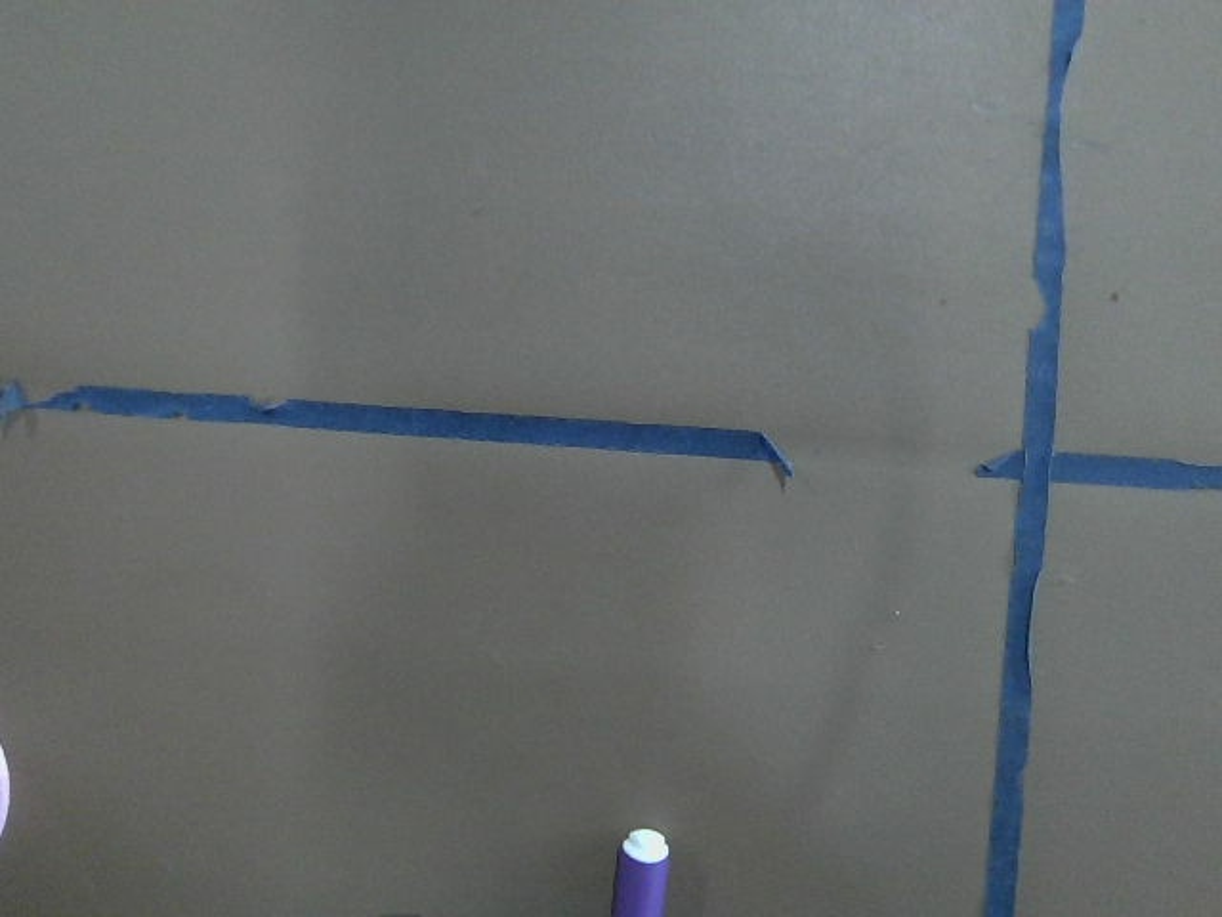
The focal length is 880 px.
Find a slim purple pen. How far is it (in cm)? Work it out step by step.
Position in the image: (642, 868)
Endpoints: (618, 871), (667, 877)
Size in the image = √((667 - 618)² + (877 - 871)²) = 49 px
Physical size ≈ 1.6 cm
Depth = focal length × physical size / size in the image = 880 × 1.6 / 49 = 28.7 cm
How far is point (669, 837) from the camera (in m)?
0.304
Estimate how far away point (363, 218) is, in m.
0.316
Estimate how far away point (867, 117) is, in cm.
30.2
